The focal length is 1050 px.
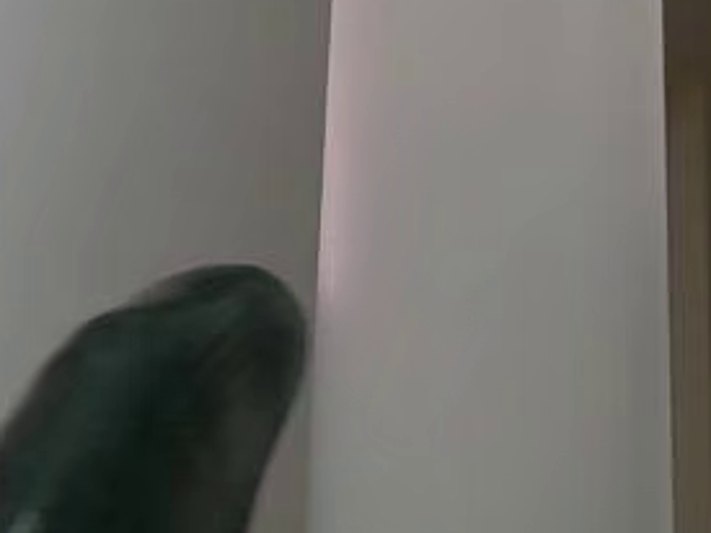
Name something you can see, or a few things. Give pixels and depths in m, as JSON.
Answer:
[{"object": "upright white leg", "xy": [495, 239], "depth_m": 0.090}]

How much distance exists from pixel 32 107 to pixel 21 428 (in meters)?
0.855

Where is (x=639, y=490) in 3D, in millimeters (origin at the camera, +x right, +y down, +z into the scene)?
(25, 20, 92)

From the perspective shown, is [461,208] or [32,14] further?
[32,14]

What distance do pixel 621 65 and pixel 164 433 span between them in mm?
51

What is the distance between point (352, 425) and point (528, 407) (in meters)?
0.018

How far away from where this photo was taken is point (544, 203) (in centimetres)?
8.9

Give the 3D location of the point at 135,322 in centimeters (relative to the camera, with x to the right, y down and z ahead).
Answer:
(-1.7, 0.4, 8.6)

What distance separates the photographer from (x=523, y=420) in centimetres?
8.9

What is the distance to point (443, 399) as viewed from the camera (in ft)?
0.300

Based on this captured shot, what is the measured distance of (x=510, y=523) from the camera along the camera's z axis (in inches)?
3.49

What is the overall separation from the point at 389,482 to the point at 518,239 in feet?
0.082

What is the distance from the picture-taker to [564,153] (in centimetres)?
9.0

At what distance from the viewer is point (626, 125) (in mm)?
94

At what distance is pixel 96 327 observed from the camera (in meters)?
0.085

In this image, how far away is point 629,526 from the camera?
0.297 ft
